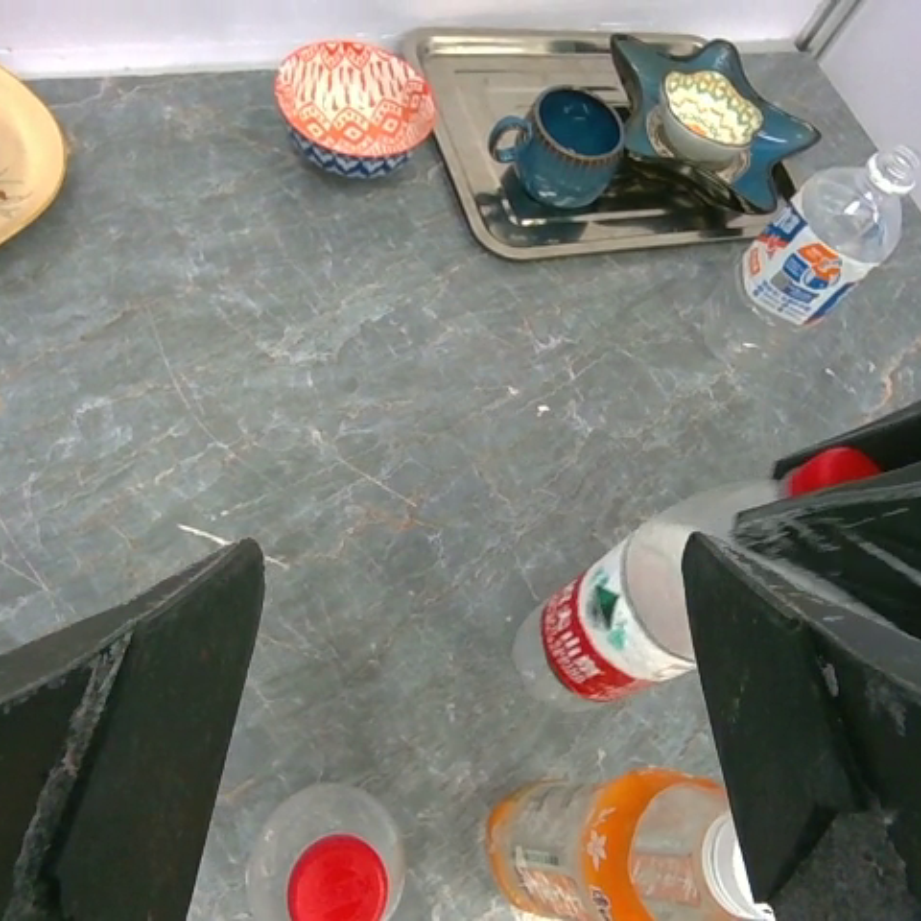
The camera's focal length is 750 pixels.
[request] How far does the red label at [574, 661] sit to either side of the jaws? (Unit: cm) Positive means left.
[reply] -4.7
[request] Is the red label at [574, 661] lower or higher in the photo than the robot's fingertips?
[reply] lower
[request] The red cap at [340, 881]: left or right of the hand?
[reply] left
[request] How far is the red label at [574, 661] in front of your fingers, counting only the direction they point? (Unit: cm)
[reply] 7.7
